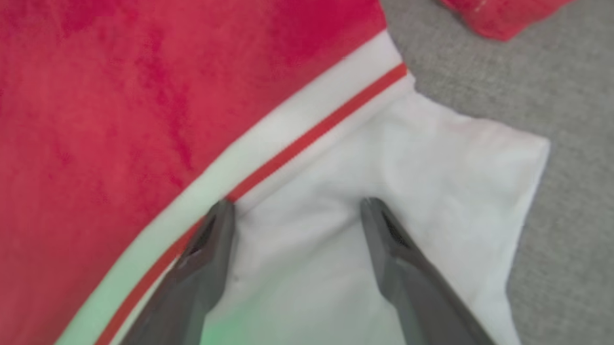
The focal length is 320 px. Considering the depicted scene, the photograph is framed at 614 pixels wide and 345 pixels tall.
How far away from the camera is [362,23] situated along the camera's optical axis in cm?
10.6

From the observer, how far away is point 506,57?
0.103 metres

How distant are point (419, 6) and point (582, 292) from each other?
10.1cm

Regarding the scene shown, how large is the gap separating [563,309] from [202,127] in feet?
0.407

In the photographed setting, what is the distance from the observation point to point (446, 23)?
4.14 inches

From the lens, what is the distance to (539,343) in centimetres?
9.1

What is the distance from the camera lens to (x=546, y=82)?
0.102 metres

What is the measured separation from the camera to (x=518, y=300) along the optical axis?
9.2 cm

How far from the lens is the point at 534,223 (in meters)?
0.096

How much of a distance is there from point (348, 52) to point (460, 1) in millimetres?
41

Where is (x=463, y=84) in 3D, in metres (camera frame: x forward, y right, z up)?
(0.102, 0.050, 0.028)

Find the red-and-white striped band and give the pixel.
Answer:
(314,129)

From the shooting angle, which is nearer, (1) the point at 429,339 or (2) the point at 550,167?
(1) the point at 429,339

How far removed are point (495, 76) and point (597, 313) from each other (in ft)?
0.248

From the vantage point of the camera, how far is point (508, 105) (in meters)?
0.101

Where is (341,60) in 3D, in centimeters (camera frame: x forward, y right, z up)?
(10.6, 1.1, 3.7)

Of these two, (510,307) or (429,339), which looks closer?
(429,339)
